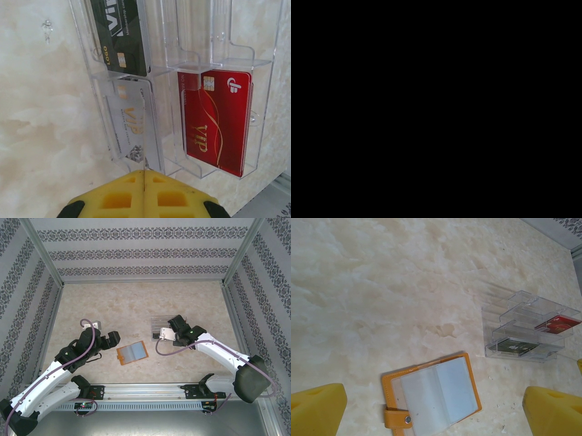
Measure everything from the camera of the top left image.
the black card @ 119,29 observed depth = 13 cm
the pale card @ 131,130 observed depth = 17 cm
the red card @ 216,121 observed depth = 15 cm
the spot at pixel 79,62 observed depth = 16 cm
the spot at pixel 261,94 observed depth = 33 cm
